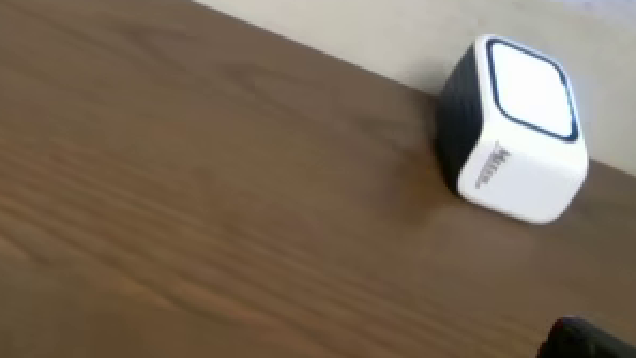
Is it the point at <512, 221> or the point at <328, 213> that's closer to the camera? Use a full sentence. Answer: Of the point at <512, 221> and the point at <328, 213>, the lower depth value goes to the point at <328, 213>.
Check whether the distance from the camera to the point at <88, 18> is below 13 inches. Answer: No.
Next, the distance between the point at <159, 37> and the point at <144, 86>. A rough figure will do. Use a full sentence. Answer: The point at <159, 37> and the point at <144, 86> are 3 inches apart.
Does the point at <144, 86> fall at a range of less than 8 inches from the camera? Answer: No.
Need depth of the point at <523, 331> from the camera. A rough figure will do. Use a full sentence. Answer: The distance between the lens and the point at <523, 331> is 18 inches.
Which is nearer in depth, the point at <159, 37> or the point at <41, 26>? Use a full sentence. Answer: In this photo, of the point at <159, 37> and the point at <41, 26>, the one closer to the camera is the point at <41, 26>.
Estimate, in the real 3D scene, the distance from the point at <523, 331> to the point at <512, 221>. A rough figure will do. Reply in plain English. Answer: Straight-line distance, the point at <523, 331> to the point at <512, 221>: 5 inches.
